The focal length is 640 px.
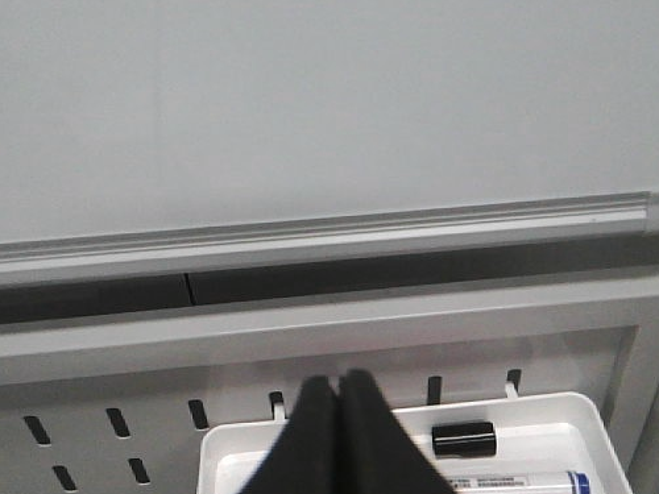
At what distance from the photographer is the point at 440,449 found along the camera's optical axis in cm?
34.6

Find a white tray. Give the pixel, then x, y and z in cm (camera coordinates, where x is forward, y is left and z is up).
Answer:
(600,473), at (35.0, -14.7, -12.3)

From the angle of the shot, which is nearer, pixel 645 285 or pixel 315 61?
pixel 315 61

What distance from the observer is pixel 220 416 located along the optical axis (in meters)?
0.349

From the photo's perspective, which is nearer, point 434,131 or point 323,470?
point 323,470

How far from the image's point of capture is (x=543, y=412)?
0.355 meters

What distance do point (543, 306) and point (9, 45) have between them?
0.810 ft

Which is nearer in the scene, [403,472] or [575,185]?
[403,472]

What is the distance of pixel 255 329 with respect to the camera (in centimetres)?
29.8

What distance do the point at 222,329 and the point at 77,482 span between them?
6.17 inches

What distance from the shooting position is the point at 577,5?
0.783 feet

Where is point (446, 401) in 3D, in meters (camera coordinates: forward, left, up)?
(0.354, -0.064, -0.085)

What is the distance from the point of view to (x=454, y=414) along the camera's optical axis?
348 mm

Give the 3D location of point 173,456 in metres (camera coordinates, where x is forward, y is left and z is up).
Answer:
(0.363, 0.087, -0.117)

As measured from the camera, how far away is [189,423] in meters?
0.349

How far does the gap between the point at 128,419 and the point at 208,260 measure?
0.109 m

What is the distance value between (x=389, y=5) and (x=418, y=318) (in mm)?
138

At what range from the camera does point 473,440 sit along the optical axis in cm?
34.5
